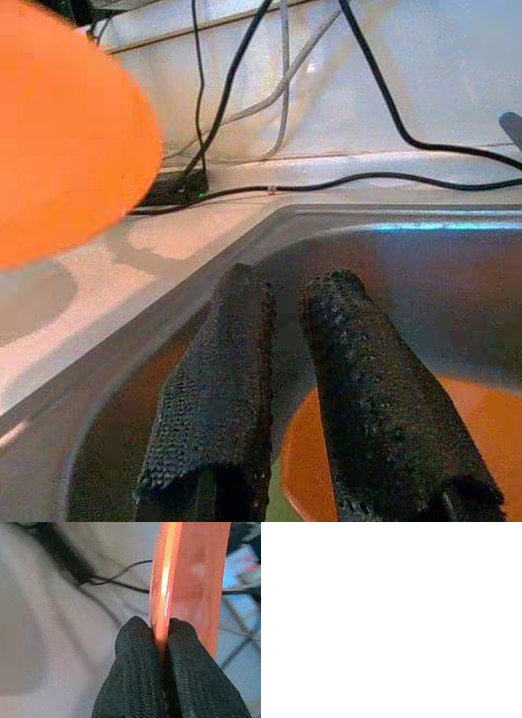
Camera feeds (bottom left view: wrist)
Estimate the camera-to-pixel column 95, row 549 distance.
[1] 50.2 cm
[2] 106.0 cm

1

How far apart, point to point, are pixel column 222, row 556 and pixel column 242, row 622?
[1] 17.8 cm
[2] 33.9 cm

2

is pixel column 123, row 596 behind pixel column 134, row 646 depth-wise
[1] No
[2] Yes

2

